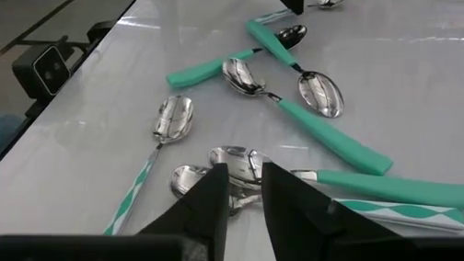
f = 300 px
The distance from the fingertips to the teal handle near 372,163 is 7 inches.
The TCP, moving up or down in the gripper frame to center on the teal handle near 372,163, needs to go 2 inches down.
